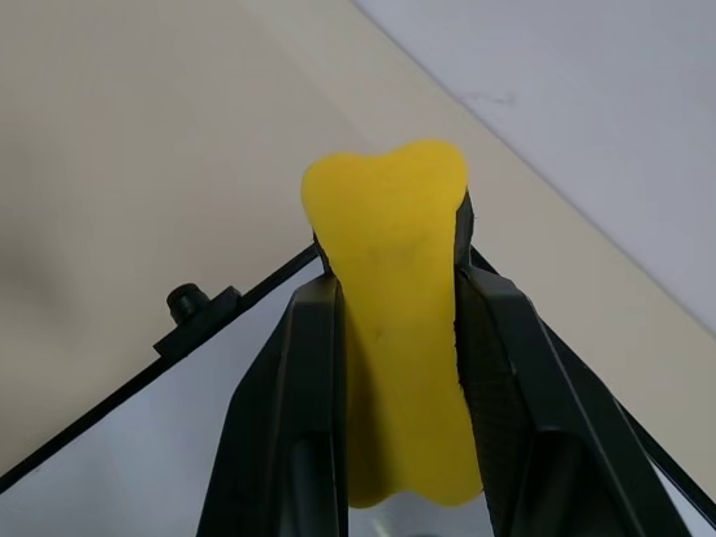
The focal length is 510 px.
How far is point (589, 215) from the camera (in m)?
0.550
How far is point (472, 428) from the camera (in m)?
0.088
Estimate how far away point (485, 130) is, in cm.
60.6
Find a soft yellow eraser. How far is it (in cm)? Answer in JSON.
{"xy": [395, 333], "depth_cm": 8.7}
